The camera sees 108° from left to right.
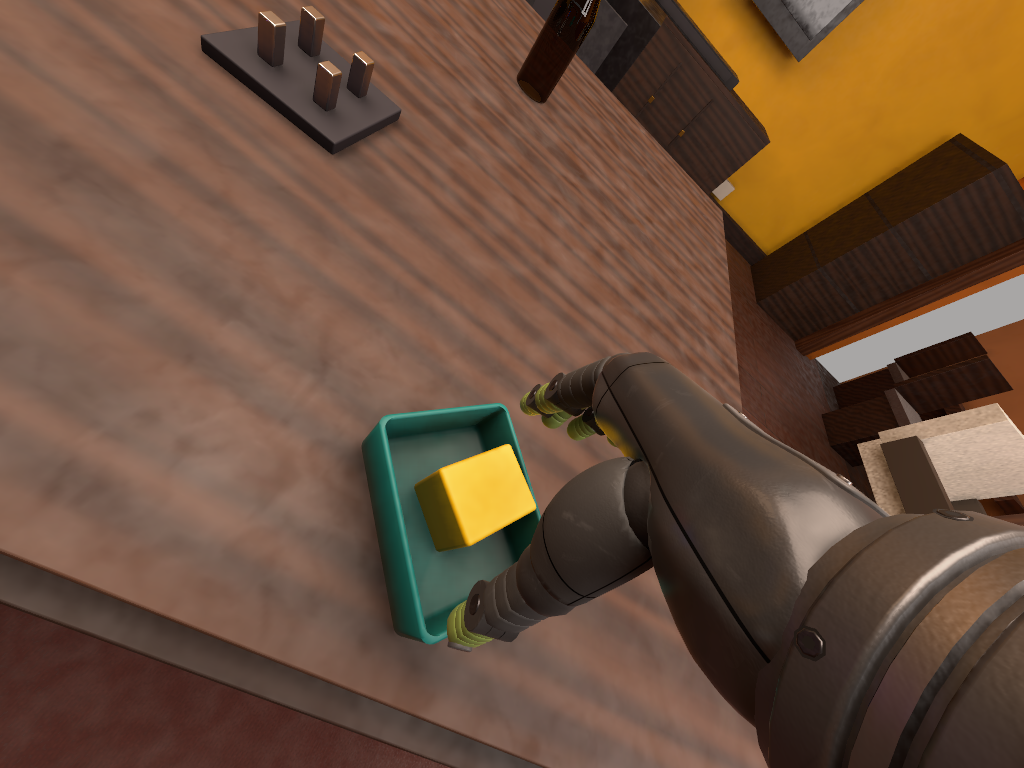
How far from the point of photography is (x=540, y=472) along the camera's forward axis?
34.3cm

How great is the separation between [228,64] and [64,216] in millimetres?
213

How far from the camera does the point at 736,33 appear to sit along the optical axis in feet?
9.076

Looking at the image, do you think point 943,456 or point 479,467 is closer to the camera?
point 479,467

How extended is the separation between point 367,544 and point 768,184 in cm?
438.4

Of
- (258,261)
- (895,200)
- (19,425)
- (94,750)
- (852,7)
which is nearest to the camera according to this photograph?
(19,425)

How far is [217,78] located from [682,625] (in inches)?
19.87

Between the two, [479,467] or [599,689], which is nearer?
[479,467]

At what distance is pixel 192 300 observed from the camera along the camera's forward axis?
0.807 feet

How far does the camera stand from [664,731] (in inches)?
11.90

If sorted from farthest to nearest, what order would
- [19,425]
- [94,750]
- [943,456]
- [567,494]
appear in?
[943,456] → [94,750] → [19,425] → [567,494]

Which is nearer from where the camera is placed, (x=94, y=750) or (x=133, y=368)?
(x=133, y=368)

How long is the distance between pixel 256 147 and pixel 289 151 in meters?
0.026

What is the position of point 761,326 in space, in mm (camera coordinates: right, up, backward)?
(2135, 492, -3178)

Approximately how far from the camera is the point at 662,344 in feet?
1.878

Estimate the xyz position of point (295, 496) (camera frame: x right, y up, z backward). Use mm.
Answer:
(-135, -70, -232)

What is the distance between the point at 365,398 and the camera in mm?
282

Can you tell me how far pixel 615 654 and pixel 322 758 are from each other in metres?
0.750

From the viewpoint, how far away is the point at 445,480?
0.230m

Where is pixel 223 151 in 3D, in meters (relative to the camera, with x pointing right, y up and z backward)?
(-0.236, 0.190, -0.303)

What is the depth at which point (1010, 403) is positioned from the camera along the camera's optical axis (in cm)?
268.6

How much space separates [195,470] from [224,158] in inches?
10.02

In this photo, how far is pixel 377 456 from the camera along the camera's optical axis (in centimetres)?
23.4
